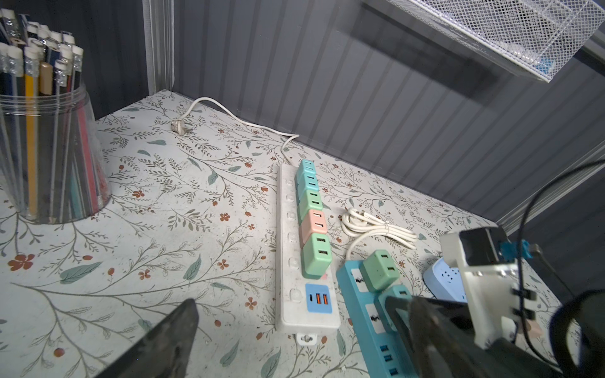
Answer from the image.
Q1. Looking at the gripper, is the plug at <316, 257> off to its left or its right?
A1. Right.

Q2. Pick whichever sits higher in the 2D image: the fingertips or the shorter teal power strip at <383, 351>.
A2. The fingertips.

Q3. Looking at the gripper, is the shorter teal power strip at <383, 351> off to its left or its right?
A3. Right.

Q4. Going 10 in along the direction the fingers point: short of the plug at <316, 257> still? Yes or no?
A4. No.

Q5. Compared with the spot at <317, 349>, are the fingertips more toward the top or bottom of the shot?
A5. Top.

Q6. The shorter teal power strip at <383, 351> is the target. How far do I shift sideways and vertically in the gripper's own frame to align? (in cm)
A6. 10.2 cm right, 20.0 cm down.

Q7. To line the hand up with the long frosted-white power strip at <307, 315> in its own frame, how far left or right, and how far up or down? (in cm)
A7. 0.8 cm right, 15.3 cm down.

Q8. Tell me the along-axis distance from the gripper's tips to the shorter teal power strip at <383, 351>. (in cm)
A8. 9.0 cm.

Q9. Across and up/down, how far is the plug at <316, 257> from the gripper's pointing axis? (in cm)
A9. 1.9 cm right, 10.1 cm down.

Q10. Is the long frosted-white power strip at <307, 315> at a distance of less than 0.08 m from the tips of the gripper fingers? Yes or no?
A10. No.

